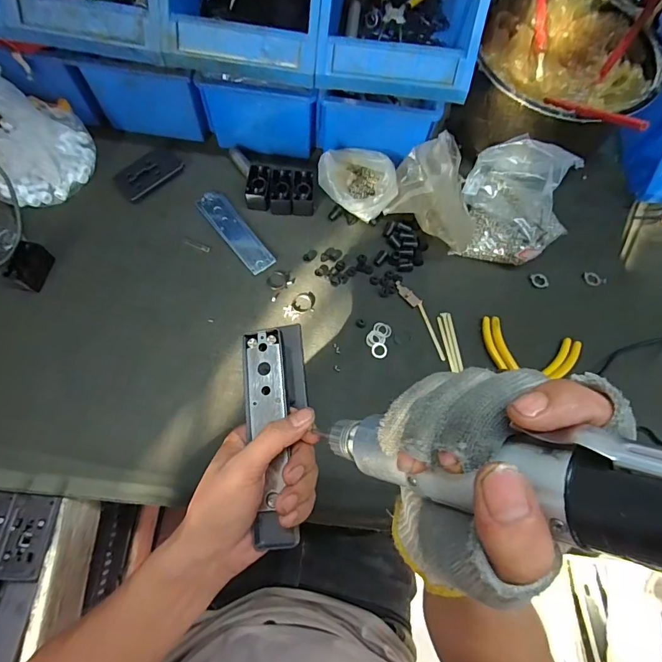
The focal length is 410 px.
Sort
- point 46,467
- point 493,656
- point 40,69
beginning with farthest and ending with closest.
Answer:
1. point 40,69
2. point 46,467
3. point 493,656

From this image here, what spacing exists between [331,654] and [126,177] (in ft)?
2.08

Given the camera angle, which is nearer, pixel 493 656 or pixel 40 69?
pixel 493 656

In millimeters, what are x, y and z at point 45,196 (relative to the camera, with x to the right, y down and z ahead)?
(-382, -179, 550)

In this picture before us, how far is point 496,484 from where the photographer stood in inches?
5.80

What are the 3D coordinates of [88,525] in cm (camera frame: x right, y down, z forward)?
(-30.4, 24.3, 50.6)

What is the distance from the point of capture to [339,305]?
0.53 meters

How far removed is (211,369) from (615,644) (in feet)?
2.12

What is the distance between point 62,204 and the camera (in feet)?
1.83

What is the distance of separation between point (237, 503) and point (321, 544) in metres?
0.28

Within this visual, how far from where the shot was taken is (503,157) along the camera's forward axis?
0.48 m

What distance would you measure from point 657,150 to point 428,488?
62.3 cm

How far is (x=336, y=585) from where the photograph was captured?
0.51 metres

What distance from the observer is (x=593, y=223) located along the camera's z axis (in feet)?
1.94

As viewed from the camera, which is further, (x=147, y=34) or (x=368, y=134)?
(x=368, y=134)

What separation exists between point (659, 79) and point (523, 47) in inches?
6.42

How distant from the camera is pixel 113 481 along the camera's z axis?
1.459 feet

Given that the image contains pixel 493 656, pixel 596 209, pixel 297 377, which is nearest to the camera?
pixel 493 656

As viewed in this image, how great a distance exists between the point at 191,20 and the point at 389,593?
67.4 cm

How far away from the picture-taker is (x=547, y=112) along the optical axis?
0.48 m

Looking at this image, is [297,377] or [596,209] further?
[596,209]

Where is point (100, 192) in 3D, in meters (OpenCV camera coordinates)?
(-0.314, -0.188, 0.560)

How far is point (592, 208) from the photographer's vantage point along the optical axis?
604 mm
